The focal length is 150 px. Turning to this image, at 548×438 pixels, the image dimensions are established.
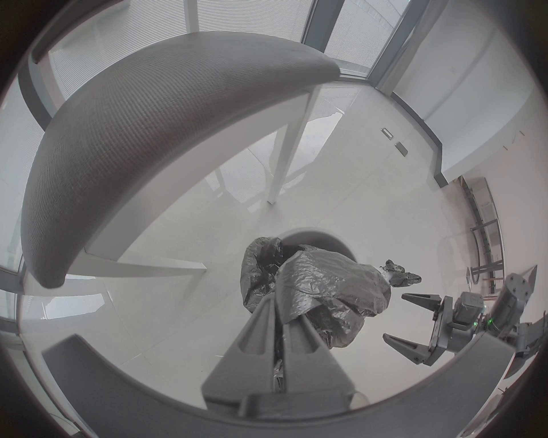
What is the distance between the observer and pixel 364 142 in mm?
774

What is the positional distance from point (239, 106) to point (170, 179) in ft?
0.233

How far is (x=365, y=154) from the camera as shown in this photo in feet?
2.410

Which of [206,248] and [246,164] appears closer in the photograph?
[206,248]

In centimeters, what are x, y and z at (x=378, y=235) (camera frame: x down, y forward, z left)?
(7.2, 57.3, -46.7)

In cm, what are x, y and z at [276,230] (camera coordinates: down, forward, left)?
(3.7, 50.4, -0.9)

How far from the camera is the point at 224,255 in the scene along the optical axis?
0.449m

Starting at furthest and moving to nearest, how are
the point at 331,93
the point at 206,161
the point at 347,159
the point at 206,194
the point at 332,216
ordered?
the point at 331,93, the point at 347,159, the point at 332,216, the point at 206,194, the point at 206,161

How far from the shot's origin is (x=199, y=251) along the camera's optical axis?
0.438m

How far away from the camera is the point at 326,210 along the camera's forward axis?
1.853ft

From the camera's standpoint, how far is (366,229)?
572 mm

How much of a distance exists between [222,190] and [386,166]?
0.945 m

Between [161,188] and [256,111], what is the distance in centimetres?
10.7

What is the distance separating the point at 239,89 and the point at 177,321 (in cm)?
56.5

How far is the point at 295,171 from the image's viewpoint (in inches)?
23.46

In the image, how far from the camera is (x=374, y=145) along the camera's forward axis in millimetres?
790

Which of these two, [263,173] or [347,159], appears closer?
[263,173]

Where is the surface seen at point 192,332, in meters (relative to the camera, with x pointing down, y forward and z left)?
(0.351, 0.354, 0.251)

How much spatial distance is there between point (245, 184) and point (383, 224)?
64.8 cm

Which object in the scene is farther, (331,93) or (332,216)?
(331,93)

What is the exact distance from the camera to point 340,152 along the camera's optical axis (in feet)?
2.262

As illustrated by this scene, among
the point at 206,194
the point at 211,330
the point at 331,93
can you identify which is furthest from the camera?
the point at 331,93

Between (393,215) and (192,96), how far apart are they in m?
0.877
